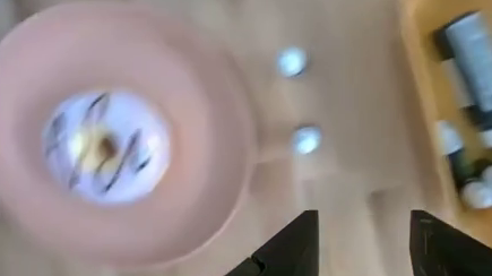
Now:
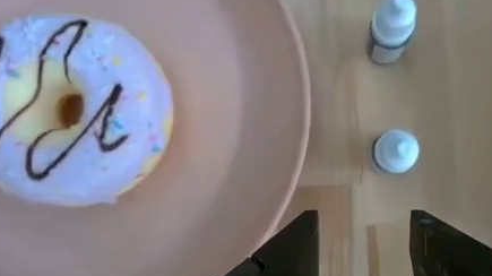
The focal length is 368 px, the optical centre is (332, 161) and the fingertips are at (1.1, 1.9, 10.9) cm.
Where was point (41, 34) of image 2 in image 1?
[84, 107]
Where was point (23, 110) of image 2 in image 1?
[84, 155]
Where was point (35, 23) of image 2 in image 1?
[80, 100]
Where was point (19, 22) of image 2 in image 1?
[69, 100]
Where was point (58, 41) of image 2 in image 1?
[94, 109]
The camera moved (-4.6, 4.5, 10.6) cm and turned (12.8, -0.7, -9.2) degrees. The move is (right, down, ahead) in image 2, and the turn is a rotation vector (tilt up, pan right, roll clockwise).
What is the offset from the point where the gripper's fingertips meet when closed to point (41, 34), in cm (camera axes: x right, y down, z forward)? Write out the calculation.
In image 1: (84, 107)
Lens distortion: small
Without the rotation = (84, 107) rotated by (-12.8, 0.7, 9.2) degrees = (100, 152)
Parallax in y = 152 - 34 = 118 px
Pixels from centre = 152 - 161 = -9 px
Depth = (focal length * move down - pixels from centre * move ahead) / parallax = (368 * 4.5 - (-9) * 10.6) / 118 = (1656 - (-95.4)) / 118 = 1751.4 / 118 = 14.8 cm
Right of the camera ~ -11.9 cm
Down from the camera ~ -5.2 cm
From the fingertips = (right, down, depth) - fingertips = (-11.9, -5.2, 14.8) - (1.1, 1.9, 10.9) = (-13.0, -7.1, 3.9) cm
If I closed now, would that point be between the fingertips? no
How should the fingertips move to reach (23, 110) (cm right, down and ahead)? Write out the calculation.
In image 1: (84, 155)
Lens distortion: small
Without the rotation = (84, 155) rotated by (-12.8, 0.7, 9.2) degrees = (86, 198)
Parallax in y = 198 - 110 = 88 px
Pixels from centre = 198 - 161 = 37 px
Depth = (focal length * move down - pixels from centre * move ahead) / parallax = (368 * 4.5 - 37 * 10.6) / 88 = (1656 - 392.2) / 88 = 1263.8 / 88 = 14.4 cm
Right of the camera ~ -12.3 cm
Down from the camera ~ -2.0 cm
From the fingertips = (right, down, depth) - fingertips = (-12.3, -2.0, 14.4) - (1.1, 1.9, 10.9) = (-13.4, -3.9, 3.5) cm
If I closed now, would that point be between the fingertips? no
